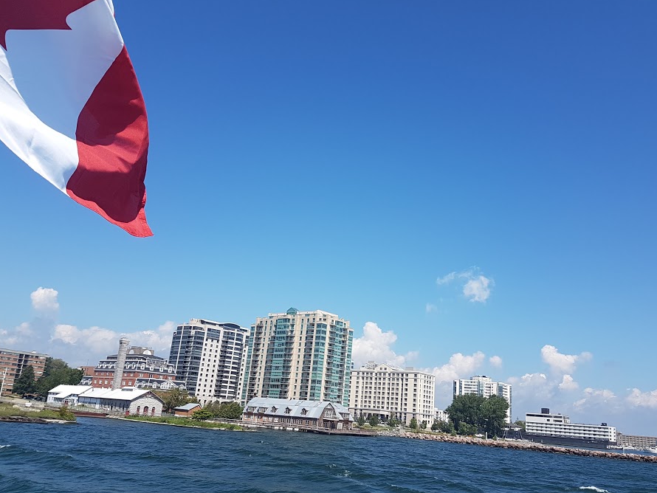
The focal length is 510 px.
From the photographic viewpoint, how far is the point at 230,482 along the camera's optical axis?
33.8 meters

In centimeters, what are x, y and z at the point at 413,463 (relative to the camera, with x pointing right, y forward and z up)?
(1006, 5954, -2582)

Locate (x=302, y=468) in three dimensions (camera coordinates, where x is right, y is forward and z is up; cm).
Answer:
(-226, 4419, -1939)

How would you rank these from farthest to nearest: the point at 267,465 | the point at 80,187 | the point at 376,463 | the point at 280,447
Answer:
the point at 280,447 → the point at 376,463 → the point at 267,465 → the point at 80,187

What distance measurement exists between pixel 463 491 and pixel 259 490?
17.5 meters

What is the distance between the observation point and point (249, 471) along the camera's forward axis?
3997cm

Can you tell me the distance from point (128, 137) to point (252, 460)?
4557 cm

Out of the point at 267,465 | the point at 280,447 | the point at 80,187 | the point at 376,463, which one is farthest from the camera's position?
the point at 280,447

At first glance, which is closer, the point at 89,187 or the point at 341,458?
the point at 89,187

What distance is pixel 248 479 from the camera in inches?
1407

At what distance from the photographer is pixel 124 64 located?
25.8 ft

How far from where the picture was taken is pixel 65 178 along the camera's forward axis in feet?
24.4

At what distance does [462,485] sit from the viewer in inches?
1683

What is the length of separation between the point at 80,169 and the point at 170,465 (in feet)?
126

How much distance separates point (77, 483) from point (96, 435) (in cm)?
3586

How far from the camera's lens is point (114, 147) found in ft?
26.0

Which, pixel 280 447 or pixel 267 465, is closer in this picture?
pixel 267 465

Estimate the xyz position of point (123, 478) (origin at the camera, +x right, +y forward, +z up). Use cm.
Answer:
(-1304, 3273, -1483)

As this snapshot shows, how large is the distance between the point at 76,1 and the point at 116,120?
1.69 metres

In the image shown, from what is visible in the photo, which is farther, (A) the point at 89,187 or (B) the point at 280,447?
(B) the point at 280,447

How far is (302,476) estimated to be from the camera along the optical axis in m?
39.4

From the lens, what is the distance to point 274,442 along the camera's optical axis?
7431 cm

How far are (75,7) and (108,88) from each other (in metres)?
1.14
